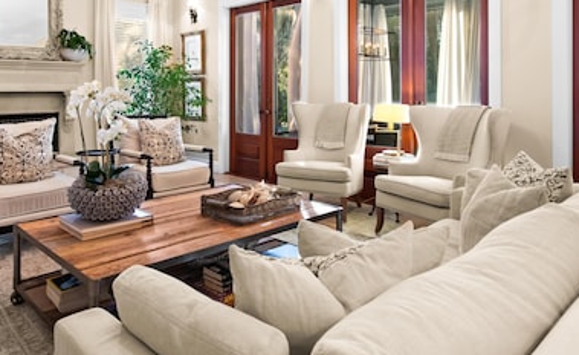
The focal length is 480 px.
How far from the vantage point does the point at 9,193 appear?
10.3ft

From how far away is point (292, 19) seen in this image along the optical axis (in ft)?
19.1

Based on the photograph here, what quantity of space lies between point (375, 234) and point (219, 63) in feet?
12.0

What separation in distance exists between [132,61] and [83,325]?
244 inches

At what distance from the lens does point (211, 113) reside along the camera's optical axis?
6848 millimetres

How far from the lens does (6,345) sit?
2.14 meters

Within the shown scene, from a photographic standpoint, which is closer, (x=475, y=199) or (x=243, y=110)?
(x=475, y=199)

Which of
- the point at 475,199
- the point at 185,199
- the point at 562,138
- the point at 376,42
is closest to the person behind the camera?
the point at 475,199

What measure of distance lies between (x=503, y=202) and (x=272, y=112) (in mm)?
4665

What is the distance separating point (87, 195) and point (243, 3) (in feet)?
14.7

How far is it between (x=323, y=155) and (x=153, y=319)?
156 inches

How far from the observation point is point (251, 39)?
6299 mm

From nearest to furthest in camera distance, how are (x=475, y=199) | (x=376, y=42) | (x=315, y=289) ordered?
(x=315, y=289) < (x=475, y=199) < (x=376, y=42)

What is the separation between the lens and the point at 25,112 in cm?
560

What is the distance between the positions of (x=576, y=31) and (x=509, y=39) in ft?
1.50

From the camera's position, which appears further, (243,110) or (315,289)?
(243,110)

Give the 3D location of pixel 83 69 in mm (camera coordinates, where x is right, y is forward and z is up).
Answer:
(-2769, 6068, 1439)

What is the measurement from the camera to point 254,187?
2942mm

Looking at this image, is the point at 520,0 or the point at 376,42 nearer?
the point at 520,0

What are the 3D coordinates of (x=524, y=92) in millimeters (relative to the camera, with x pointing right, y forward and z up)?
(1882, 4120, 705)

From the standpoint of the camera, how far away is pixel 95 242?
2.27m

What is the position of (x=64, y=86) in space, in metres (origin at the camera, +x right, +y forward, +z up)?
(-2.88, 5.79, 1.16)

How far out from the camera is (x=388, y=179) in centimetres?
391
